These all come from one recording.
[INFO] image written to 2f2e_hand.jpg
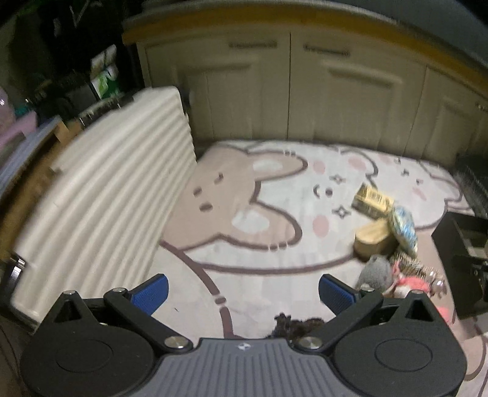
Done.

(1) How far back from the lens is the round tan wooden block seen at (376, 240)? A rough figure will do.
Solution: 300 millimetres
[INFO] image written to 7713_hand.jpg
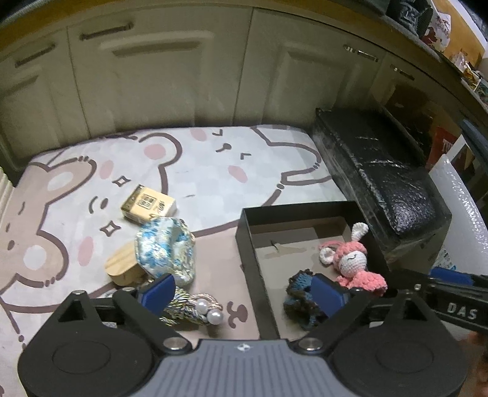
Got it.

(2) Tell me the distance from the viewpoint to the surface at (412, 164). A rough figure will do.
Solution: 442 millimetres
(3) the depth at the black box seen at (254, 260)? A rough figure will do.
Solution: 264 millimetres
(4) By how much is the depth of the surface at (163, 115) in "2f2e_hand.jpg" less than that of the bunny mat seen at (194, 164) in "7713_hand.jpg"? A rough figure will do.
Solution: 78 millimetres
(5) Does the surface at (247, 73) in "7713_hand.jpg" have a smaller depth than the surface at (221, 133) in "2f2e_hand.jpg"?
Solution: yes
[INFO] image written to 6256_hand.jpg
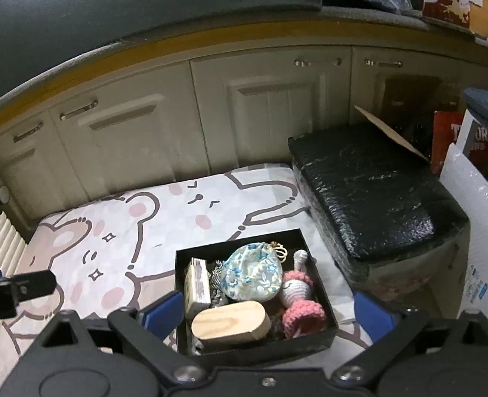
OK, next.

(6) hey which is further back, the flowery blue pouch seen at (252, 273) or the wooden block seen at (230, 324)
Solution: the flowery blue pouch
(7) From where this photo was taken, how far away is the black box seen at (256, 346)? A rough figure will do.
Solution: 293 millimetres
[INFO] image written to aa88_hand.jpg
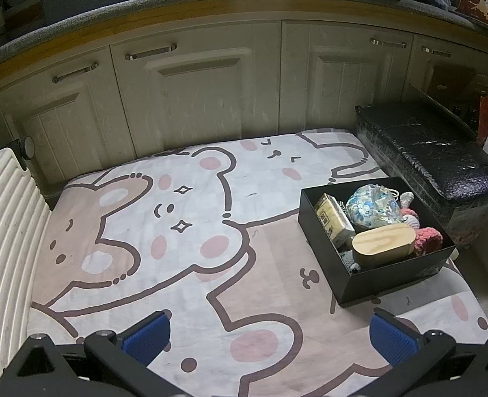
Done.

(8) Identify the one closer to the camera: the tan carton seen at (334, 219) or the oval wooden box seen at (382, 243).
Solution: the oval wooden box
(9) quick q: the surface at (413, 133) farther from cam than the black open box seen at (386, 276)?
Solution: yes
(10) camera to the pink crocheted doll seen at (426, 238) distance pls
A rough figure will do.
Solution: 392 millimetres
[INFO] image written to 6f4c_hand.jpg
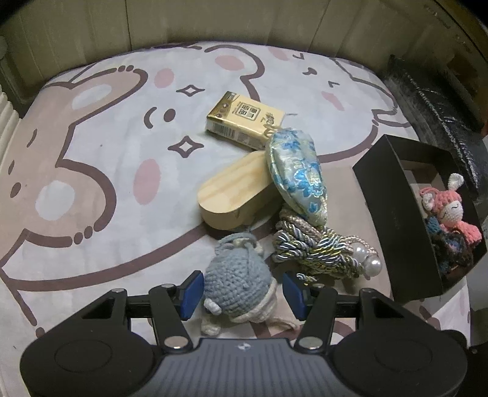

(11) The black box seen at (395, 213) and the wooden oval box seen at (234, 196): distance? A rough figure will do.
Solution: 170 millimetres
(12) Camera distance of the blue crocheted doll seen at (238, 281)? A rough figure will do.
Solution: 140 millimetres
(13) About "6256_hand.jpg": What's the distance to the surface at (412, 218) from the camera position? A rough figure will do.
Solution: 397 millimetres
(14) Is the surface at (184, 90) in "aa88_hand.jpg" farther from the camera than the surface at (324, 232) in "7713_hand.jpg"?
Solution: yes
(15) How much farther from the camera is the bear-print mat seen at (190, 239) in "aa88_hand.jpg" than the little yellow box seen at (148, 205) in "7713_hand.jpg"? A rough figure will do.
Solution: 169 millimetres
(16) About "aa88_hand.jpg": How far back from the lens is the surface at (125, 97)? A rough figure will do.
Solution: 609 millimetres
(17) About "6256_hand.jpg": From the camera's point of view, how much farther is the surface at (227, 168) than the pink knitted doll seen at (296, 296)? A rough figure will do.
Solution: 340 millimetres
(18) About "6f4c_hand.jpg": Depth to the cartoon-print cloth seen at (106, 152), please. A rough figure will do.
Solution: 215 millimetres
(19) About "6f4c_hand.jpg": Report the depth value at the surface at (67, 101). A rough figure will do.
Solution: 234 millimetres
